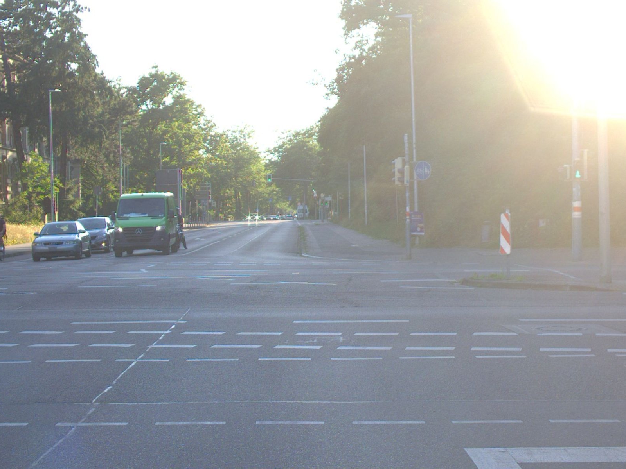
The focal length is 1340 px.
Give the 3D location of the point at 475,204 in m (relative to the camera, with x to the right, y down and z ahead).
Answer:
(5.85, -1.08, 48.10)

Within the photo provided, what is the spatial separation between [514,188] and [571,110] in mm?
3641

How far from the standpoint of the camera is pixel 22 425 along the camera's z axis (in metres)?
9.58

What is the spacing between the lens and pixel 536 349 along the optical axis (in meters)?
14.3

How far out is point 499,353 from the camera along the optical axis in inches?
552

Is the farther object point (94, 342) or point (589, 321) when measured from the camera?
point (589, 321)

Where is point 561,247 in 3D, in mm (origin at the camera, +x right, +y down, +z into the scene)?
(8229, 419, 44292)

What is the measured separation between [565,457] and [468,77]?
125 feet

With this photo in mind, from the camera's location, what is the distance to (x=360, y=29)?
53.2 meters

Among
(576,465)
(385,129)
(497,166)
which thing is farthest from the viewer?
(385,129)

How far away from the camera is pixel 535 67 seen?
4351 centimetres

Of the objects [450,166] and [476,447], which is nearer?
[476,447]

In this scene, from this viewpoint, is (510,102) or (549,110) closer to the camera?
(549,110)

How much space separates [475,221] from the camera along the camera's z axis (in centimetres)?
4798

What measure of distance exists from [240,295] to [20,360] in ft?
31.8

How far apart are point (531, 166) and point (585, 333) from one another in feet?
102

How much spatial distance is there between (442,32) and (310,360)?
39.5 meters

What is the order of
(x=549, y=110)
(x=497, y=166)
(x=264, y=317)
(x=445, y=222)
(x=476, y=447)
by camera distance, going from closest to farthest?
1. (x=476, y=447)
2. (x=264, y=317)
3. (x=549, y=110)
4. (x=497, y=166)
5. (x=445, y=222)

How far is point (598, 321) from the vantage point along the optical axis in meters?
17.7

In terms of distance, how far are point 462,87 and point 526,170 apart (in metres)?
8.54

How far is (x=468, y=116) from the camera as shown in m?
56.5

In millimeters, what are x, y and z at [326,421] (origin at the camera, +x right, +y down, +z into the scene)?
(99, 1349, 9760)

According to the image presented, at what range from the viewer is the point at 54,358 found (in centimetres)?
1392
